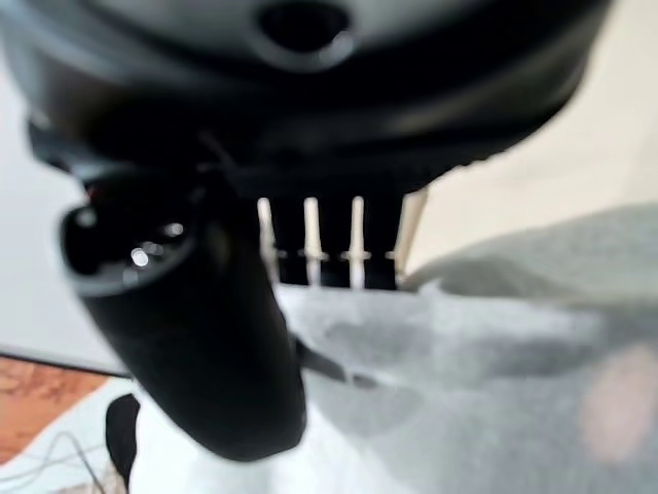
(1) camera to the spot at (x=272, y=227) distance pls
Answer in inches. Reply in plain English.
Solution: The estimated depth of the spot at (x=272, y=227) from the camera is 4.9in.
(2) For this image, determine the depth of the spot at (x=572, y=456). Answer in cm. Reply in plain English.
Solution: The range from the camera to the spot at (x=572, y=456) is 8.5cm.
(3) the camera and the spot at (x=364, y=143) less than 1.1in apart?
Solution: no
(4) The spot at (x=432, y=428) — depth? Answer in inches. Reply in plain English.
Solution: Along the camera's viewing axis, the spot at (x=432, y=428) is 3.8in out.
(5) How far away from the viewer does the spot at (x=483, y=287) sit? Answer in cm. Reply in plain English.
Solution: Seen from the camera, the spot at (x=483, y=287) lies at a depth of 11.8cm.
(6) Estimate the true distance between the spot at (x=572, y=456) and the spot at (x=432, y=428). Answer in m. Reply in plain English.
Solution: In the real scene, the spot at (x=572, y=456) and the spot at (x=432, y=428) are separated by 0.037m, point to point.
